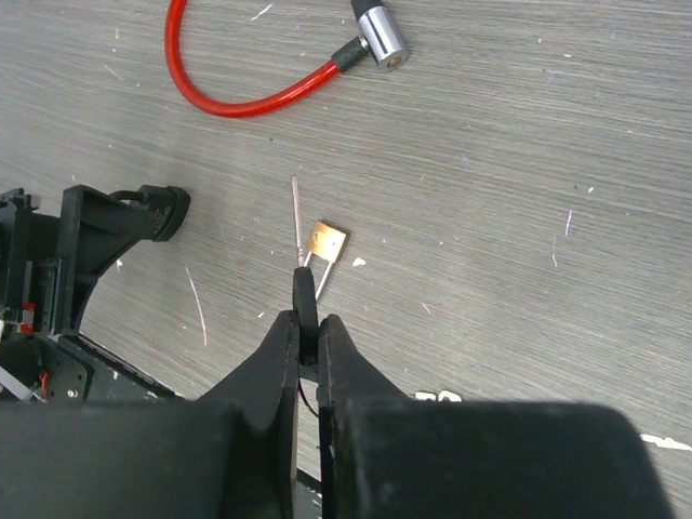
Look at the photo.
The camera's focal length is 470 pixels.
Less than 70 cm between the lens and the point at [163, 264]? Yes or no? yes
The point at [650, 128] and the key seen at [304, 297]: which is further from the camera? Between the point at [650, 128] and the key seen at [304, 297], the more distant from the lens is the point at [650, 128].
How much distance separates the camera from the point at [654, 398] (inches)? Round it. The range from the camera to the point at [654, 398] is 12 in.
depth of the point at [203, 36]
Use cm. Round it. From the viewpoint of this photo, the point at [203, 36] is 44 cm away.
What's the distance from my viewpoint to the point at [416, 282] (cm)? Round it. From where the picture was taken, the point at [416, 282] is about 36 cm away.
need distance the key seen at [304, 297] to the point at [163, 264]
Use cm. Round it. distance from the key seen at [304, 297] to the point at [163, 264] is roughly 37 cm
